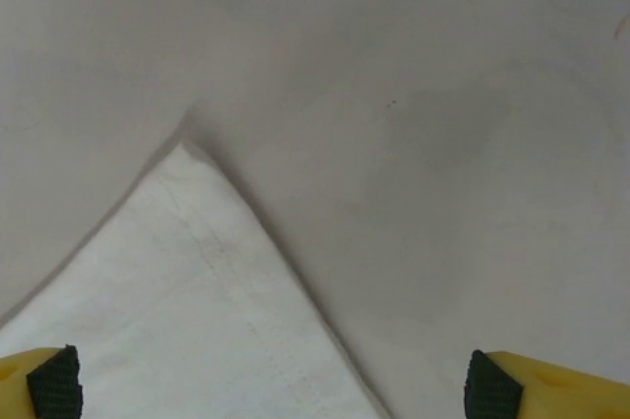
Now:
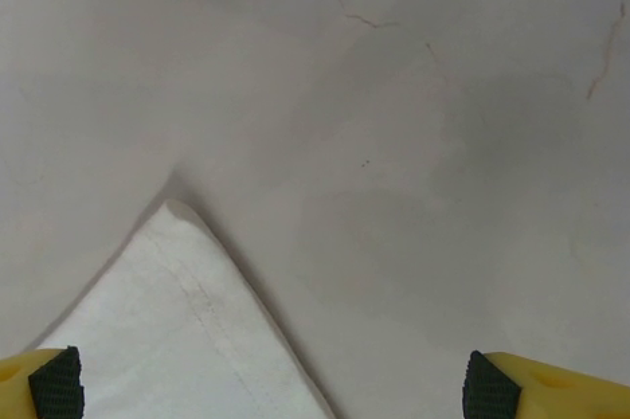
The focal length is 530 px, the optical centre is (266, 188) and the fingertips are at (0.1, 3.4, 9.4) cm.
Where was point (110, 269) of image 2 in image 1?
[113, 218]
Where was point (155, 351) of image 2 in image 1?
[160, 303]
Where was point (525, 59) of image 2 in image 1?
out of view
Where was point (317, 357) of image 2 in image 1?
[335, 302]
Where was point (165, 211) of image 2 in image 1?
[180, 152]
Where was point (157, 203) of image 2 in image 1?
[170, 145]
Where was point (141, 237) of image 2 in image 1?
[150, 182]
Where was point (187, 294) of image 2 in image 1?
[198, 242]
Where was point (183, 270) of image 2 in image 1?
[194, 216]
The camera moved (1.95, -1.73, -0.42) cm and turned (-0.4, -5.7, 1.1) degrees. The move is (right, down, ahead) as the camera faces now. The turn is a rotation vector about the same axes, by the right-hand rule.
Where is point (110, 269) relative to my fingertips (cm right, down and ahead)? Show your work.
In image 1: (113, 218)
Lens distortion: small
Without the rotation = (113, 218) rotated by (0.4, 5.7, -1.1) degrees = (169, 216)
Parallax in x = 169 - 110 = 59 px
Pixels from centre = 169 - 266 = -97 px
Depth = (focal length * move right - pixels from centre * move ahead) / parallax = (530 * 1.95 - (-97) * (-0.42)) / 59 = (1033.5 - 40.74) / 59 = 992.76 / 59 = 16.8 cm
Right of the camera = (x - centre x) * depth / focal length = (110 - 266) * 16.8 / 530 = -4.9 cm
Down from the camera = (y - centre y) * depth / focal length = (269 - 188) * 16.8 / 530 = 2.6 cm
Offset = (right, down, depth) - fingertips = (-4.9, 2.6, 16.8) - (0.1, 3.4, 9.4) = (-5.0, -0.8, 7.4) cm
Would closing now pinch that exact spot? no
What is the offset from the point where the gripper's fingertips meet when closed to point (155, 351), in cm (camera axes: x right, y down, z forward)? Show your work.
In image 1: (160, 303)
Lens distortion: small
Without the rotation = (160, 303) rotated by (0.4, 5.7, -1.1) degrees = (216, 299)
Parallax in x = 216 - 155 = 61 px
Pixels from centre = 216 - 266 = -50 px
Depth = (focal length * move right - pixels from centre * move ahead) / parallax = (530 * 1.95 - (-50) * (-0.42)) / 61 = (1033.5 - 21) / 61 = 1012.5 / 61 = 16.6 cm
Right of the camera = (x - centre x) * depth / focal length = (155 - 266) * 16.6 / 530 = -3.5 cm
Down from the camera = (y - centre y) * depth / focal length = (351 - 188) * 16.6 / 530 = 5.1 cm
Offset = (right, down, depth) - fingertips = (-3.5, 5.1, 16.6) - (0.1, 3.4, 9.4) = (-3.6, 1.7, 7.2) cm
Would closing now pinch that exact spot? no
